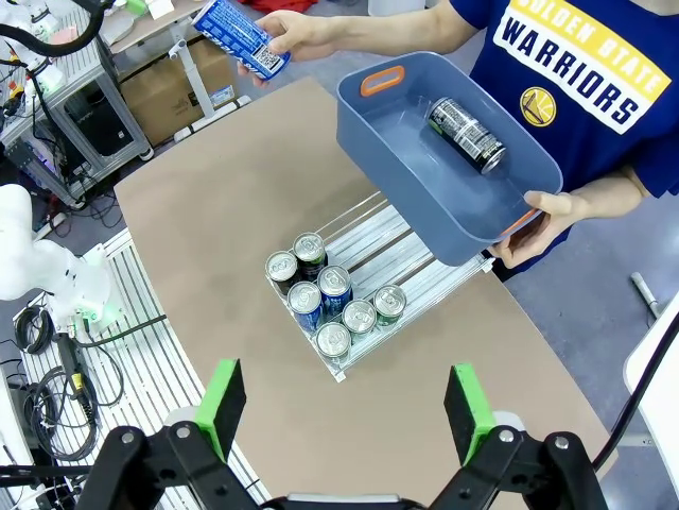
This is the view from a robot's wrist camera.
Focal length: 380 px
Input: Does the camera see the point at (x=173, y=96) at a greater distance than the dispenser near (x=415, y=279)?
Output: yes
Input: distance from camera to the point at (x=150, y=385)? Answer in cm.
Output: It's 79.6 cm away.
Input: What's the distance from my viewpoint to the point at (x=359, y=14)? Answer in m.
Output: Depth: 2.354 m.
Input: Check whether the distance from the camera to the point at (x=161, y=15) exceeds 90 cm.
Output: yes
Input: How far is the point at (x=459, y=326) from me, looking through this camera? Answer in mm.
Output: Close to 699 mm.
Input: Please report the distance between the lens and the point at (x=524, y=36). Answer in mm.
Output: It's 472 mm away.
